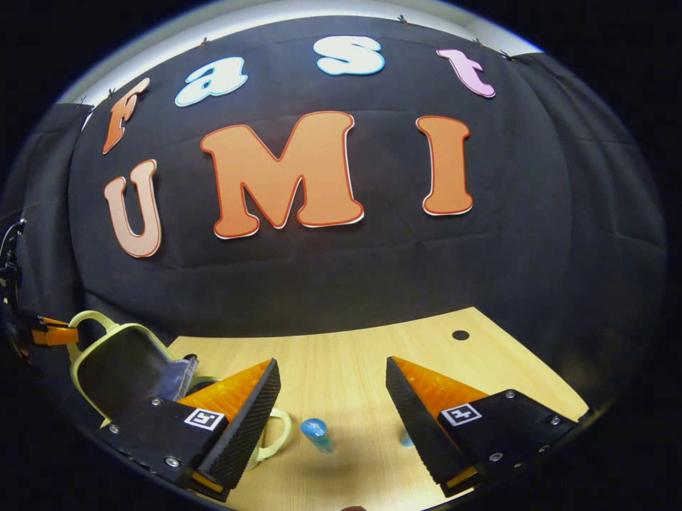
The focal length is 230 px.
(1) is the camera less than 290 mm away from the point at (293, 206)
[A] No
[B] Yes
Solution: [A]
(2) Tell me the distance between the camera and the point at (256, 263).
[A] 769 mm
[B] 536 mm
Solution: [B]
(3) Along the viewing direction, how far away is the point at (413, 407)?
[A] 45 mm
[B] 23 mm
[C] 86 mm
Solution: [C]
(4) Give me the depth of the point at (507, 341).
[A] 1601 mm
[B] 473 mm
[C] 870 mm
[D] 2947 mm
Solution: [B]
